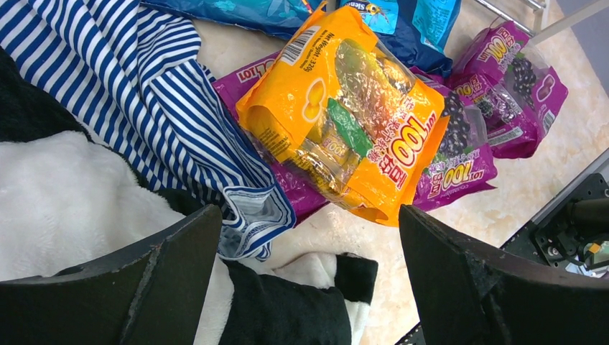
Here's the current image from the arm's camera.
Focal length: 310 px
- Would the part of the blue-and-white striped cloth located at 104,52 be in the half of this photo touching the neighbouring image if the neighbour went on the left?
(1) no
(2) yes
- 2
- Suppose a camera move to centre the purple candy bag located at 504,77 is too large. Which side of centre will the purple candy bag located at 504,77 end up on, right or left?
(1) right
(2) left
- 2
- From which side should air be blown at the blue-and-white striped cloth located at 104,52 to move it away from the photo's middle, right or left?
(1) right
(2) left
- 1
